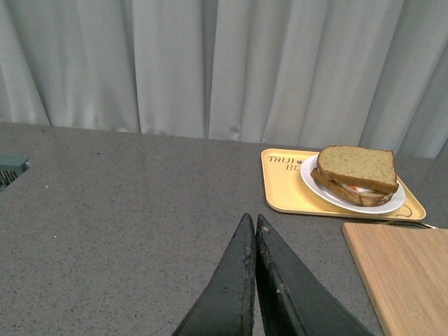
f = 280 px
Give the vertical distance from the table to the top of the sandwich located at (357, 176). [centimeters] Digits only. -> 8.3
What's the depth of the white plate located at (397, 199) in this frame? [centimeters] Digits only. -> 53.1
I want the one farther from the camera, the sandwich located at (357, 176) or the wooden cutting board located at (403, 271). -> sandwich
